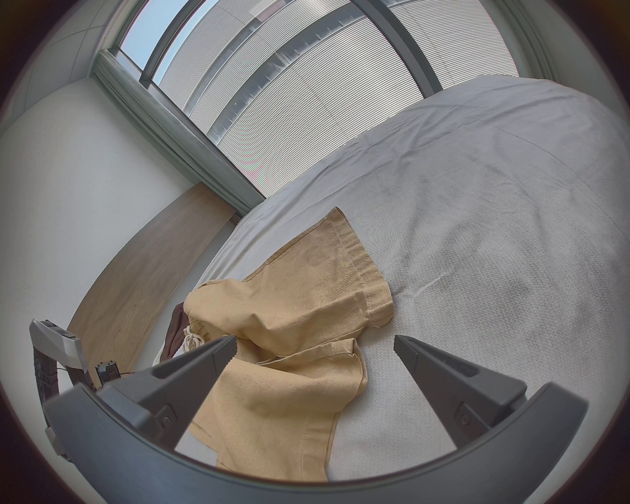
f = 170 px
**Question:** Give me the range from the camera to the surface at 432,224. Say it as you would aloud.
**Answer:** Sixteen centimetres

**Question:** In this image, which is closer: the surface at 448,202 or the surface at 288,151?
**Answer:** The surface at 448,202

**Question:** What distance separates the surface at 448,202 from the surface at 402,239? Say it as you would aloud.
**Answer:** Seven centimetres

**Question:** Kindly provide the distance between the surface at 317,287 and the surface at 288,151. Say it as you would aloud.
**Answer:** One hundred twelve centimetres

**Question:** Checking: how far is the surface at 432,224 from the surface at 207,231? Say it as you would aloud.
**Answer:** One hundred twenty-seven centimetres

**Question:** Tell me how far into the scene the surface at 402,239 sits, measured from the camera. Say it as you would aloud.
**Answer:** Eighteen centimetres

